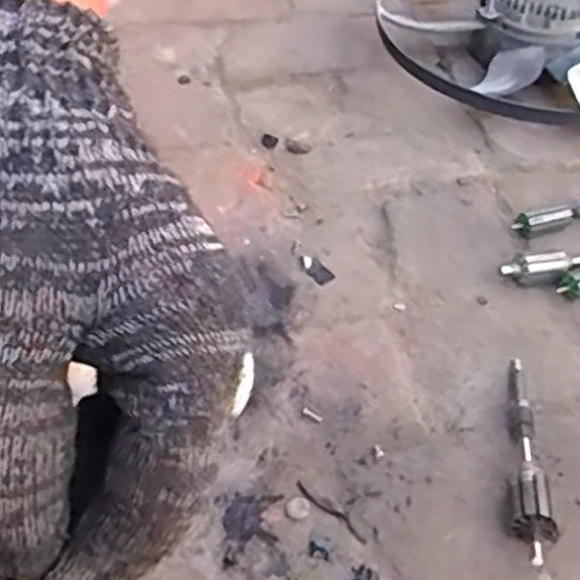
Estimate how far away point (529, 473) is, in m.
0.485
